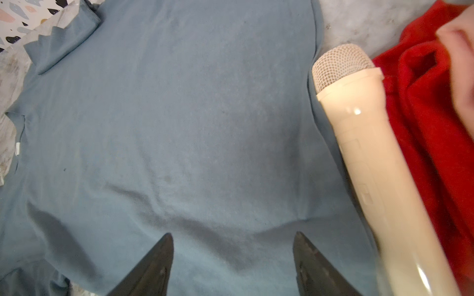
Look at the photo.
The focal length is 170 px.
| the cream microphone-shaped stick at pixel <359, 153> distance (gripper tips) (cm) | 10 |
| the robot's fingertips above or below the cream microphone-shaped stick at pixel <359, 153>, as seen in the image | below |
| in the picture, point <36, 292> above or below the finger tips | below |
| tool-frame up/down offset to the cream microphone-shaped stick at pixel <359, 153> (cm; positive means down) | -3 |
